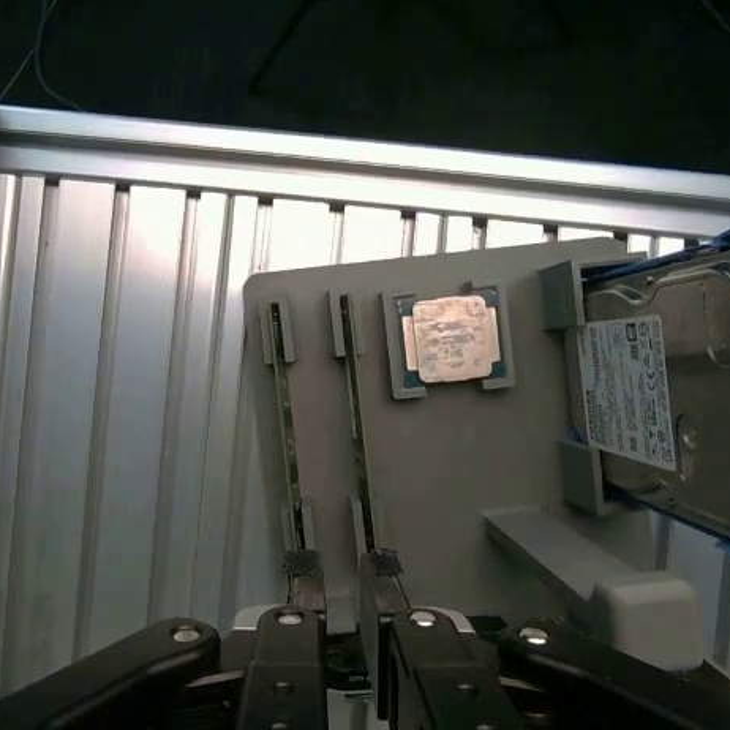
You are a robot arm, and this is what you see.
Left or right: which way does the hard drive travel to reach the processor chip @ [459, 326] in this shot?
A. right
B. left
B.
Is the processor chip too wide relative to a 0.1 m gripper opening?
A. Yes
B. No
B.
